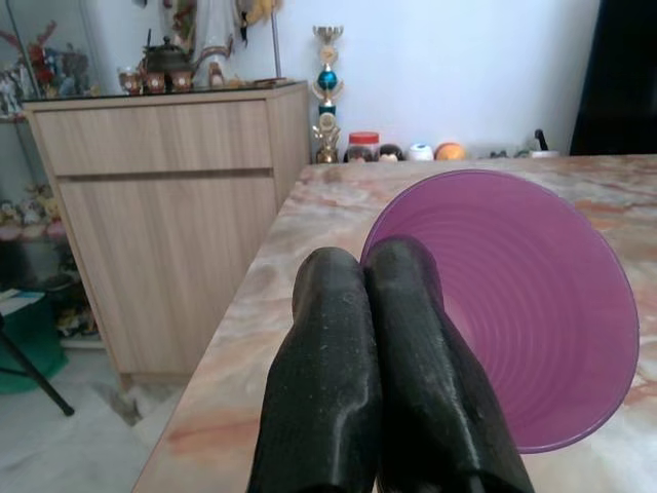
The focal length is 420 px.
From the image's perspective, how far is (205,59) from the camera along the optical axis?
3.561ft

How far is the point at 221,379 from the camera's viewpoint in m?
0.291

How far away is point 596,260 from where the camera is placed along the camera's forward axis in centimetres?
11.8

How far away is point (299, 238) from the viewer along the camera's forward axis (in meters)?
0.520

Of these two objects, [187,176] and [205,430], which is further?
[187,176]

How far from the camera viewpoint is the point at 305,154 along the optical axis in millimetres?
1280

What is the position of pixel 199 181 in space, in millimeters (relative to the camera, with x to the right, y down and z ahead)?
(-299, -149, 946)

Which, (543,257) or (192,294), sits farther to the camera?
(192,294)

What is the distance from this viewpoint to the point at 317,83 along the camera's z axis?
52.35 inches

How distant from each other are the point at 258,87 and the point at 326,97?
19.39 inches

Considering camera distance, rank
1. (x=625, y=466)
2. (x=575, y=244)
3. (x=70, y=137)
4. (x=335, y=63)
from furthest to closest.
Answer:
(x=335, y=63), (x=70, y=137), (x=625, y=466), (x=575, y=244)

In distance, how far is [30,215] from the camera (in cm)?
137.7

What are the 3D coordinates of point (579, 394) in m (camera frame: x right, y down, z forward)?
(0.067, 0.040, 0.111)

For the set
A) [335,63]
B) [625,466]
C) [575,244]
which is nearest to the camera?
[575,244]

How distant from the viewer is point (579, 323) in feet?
0.402

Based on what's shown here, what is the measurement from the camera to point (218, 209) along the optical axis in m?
0.972

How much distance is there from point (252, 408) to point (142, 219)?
850 millimetres

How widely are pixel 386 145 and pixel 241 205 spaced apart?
60.8 cm

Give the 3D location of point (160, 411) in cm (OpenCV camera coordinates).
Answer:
(-49.1, 47.5, 119.6)

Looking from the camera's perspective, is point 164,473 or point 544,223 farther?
point 164,473

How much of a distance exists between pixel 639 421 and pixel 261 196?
0.819 meters

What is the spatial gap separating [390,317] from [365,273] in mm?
27

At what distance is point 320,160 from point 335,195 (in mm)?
705
